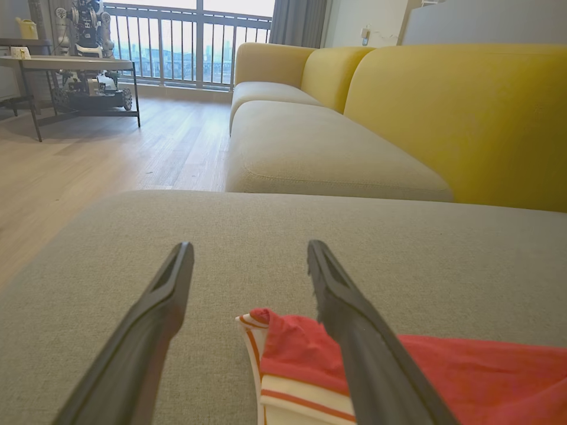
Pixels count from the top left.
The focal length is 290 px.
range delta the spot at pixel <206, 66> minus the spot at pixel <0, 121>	1.8 m
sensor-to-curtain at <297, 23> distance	3.4 m
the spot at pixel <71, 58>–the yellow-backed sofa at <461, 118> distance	2.2 m
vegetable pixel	no vegetable in view
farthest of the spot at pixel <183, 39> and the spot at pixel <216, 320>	the spot at pixel <183, 39>
